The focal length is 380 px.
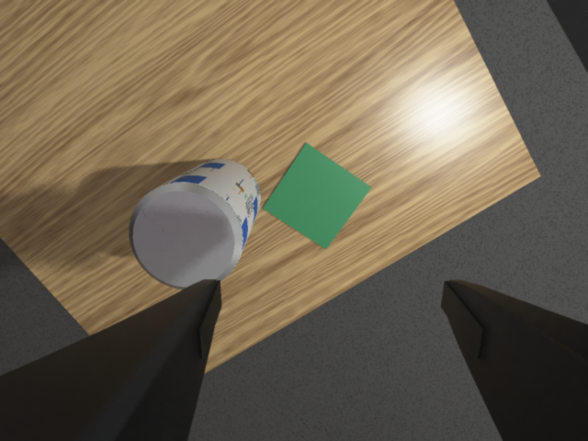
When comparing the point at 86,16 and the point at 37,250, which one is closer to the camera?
the point at 86,16

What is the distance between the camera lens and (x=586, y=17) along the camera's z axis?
2.801ft

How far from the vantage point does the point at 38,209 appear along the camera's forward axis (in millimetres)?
340

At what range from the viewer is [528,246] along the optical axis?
346mm

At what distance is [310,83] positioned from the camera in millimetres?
309

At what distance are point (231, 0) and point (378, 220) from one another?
214 millimetres

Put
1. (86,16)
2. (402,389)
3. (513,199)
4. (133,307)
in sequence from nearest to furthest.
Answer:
(86,16)
(513,199)
(133,307)
(402,389)

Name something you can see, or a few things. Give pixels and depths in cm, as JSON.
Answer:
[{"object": "can", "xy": [196, 223], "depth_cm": 21.4}, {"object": "tile", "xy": [316, 197], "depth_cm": 33.1}]

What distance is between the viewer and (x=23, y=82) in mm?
310

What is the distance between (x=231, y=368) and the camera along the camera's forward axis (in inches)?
15.13

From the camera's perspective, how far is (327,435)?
1.331ft

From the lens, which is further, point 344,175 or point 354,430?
point 354,430

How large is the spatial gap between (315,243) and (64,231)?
0.746 ft

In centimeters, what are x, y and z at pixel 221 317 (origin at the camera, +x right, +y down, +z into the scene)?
(-6.9, 9.3, 36.7)

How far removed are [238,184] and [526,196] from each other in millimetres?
252

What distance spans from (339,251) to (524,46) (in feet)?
0.729

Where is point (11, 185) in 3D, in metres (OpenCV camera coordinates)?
(-0.248, -0.031, 0.334)

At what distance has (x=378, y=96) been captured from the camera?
31.1cm
